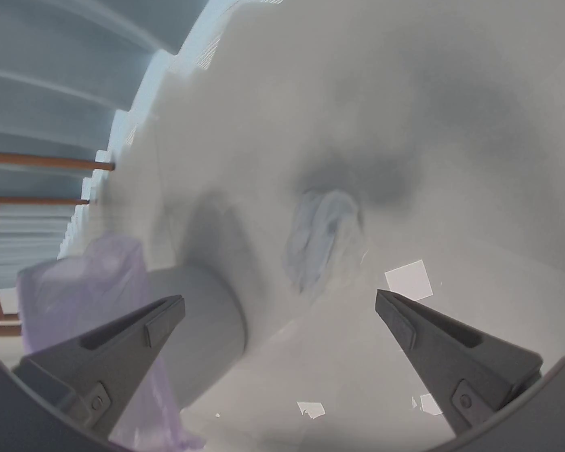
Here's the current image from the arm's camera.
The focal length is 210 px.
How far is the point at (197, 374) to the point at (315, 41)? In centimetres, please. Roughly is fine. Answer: Estimated: 43 cm.
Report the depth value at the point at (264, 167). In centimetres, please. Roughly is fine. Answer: 26 cm or so.
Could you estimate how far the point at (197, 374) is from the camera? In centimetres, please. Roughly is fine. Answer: Around 19 cm.
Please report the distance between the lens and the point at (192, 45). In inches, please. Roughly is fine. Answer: I'd estimate 13 in.
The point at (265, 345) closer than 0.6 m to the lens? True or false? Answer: true
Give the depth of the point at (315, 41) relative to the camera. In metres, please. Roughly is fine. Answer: 0.21 m, roughly.
